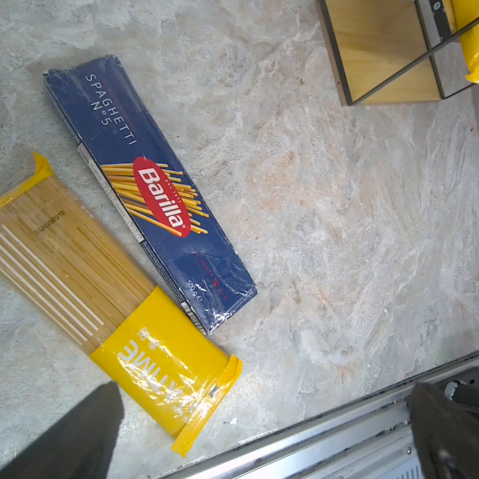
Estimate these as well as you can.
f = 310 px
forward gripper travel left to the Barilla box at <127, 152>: 23 centimeters
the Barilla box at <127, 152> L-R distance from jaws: Left: 13 centimeters
